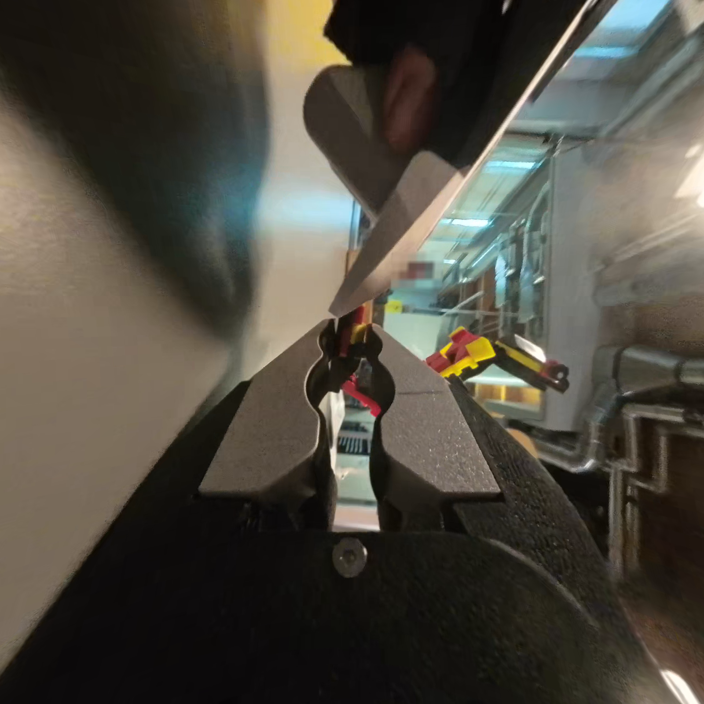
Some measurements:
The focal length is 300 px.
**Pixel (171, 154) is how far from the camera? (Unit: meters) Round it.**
0.07 m

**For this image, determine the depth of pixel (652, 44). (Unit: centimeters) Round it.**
244 cm

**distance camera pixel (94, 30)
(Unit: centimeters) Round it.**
5 cm

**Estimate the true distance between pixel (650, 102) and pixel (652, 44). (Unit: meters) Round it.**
0.68 m

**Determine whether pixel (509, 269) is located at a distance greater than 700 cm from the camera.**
No

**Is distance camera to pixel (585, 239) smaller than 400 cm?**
Yes

